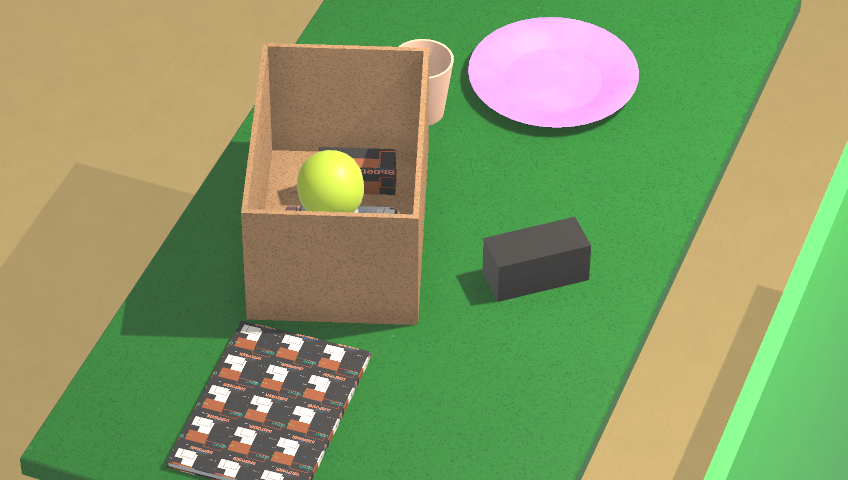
Question: Estimate the camera's range to the spot at (365, 32). Answer in a sentence.
Answer: The camera is separated from the spot at (365, 32) by 3.70 meters.

Question: Taking depth into account, what's the distance between the block @ (536, 259) and the plate @ (553, 72)? Answer in a sentence.
Answer: The real-world distance between the block @ (536, 259) and the plate @ (553, 72) is approximately 0.40 meters.

Question: distance camera the plate @ (553, 72)
Answer in a sentence.
Answer: The z-distance from the camera to the plate @ (553, 72) is 3.64 meters.

Question: Which has more distance from the camera: the block @ (536, 259) or the spot at (288, 37)? Answer in a sentence.
Answer: Depth comparison of the spot at (288, 37) and the block @ (536, 259): the farther is the spot at (288, 37).

Question: Give me the direct distance from the spot at (365, 32) to the spot at (318, 71). Answer in a sentence.
Answer: A straight line from the spot at (365, 32) to the spot at (318, 71) would be 0.28 meters long.

